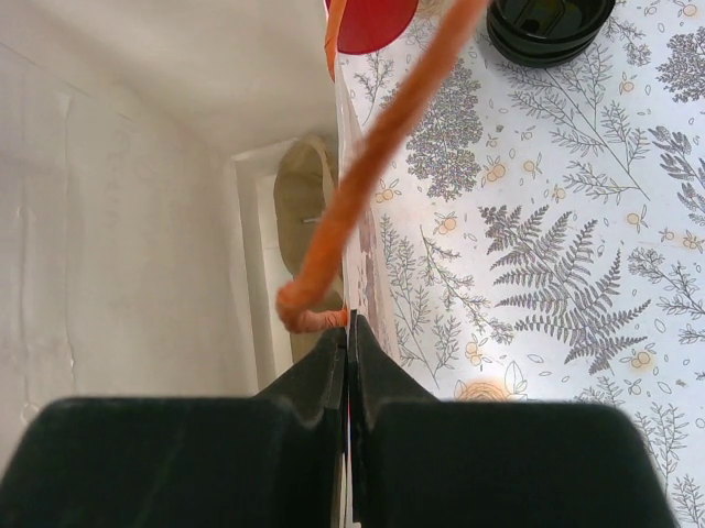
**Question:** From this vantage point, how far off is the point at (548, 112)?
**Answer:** About 0.357 metres.

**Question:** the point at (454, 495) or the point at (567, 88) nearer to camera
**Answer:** The point at (454, 495).

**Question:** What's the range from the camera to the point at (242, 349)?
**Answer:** About 0.326 metres.

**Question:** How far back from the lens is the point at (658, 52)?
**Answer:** About 0.339 metres.

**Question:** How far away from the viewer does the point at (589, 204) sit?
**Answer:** About 0.342 metres.

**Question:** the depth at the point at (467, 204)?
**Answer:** About 0.367 metres.

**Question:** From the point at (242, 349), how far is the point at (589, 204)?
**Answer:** About 0.294 metres.

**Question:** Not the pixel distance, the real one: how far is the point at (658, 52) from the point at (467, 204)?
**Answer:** About 0.188 metres.

